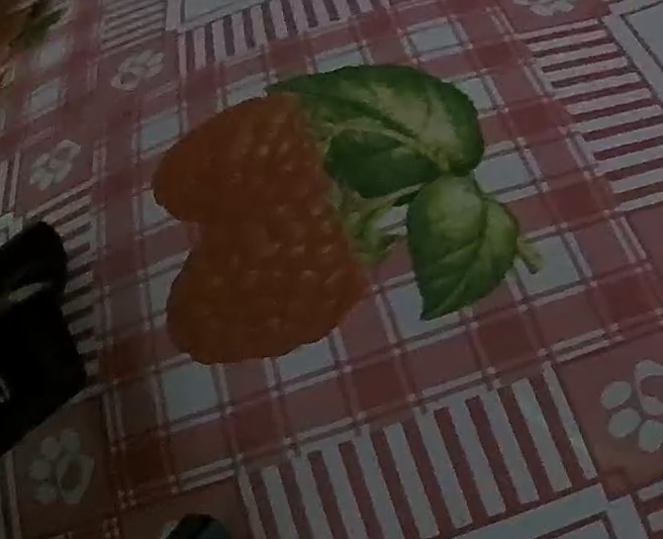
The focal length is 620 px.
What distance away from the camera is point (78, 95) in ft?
0.636

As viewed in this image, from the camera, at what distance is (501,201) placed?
0.136 m

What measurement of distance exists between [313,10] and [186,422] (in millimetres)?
128

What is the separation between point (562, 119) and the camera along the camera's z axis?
14.3 centimetres

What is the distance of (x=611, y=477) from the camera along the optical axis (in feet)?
0.336

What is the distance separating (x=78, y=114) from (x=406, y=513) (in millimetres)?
158

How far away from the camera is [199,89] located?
179mm

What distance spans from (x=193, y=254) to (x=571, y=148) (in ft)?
0.307

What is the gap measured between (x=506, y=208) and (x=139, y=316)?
89 mm

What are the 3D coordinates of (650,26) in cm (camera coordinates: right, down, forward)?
(8.5, -7.2, 15.0)

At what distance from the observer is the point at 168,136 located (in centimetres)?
17.1

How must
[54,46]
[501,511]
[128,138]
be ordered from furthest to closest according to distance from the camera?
[54,46]
[128,138]
[501,511]

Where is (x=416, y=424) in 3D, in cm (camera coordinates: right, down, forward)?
(1.6, 3.0, 11.7)

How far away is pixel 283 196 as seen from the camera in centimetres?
15.1

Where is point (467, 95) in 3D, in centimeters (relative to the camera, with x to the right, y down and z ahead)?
(3.3, -4.5, 15.3)

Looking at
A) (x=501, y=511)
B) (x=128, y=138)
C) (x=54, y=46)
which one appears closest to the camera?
(x=501, y=511)

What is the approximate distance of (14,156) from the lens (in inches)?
7.40

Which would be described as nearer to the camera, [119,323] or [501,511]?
[501,511]

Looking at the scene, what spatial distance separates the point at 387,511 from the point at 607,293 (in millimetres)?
63

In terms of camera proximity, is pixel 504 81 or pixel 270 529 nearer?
pixel 270 529

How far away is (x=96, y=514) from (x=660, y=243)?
13.8 cm

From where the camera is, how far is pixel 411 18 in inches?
6.83

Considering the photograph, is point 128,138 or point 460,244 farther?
point 128,138
